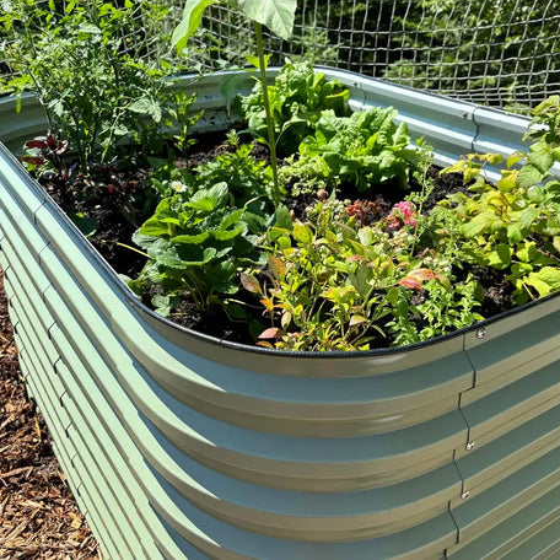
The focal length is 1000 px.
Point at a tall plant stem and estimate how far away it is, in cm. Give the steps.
Pixel: (268, 113)
Opposite edges: (257, 23), (278, 204)
Size in pixels = sqrt((278 - 257)^2 + (204 - 23)^2) = 182 px
Actual size ≈ 35.0 cm
Depth = focal length * actual size / size in pixels = 1000 * 35.0 / 182 = 192.3 cm
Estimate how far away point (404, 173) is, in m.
2.204
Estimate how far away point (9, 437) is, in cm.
251.5
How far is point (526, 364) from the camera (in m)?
1.428
